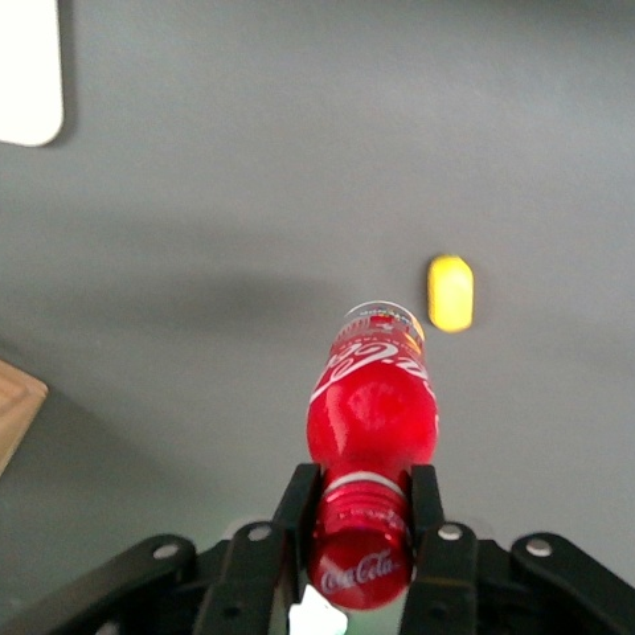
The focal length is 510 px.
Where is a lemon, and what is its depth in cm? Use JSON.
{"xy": [450, 293], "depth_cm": 52.1}
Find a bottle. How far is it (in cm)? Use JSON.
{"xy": [369, 431], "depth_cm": 15.5}
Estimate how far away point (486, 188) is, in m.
0.530
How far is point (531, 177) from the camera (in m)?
0.528
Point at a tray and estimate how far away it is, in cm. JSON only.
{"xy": [12, 74], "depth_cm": 46.7}
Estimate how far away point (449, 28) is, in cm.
47.4
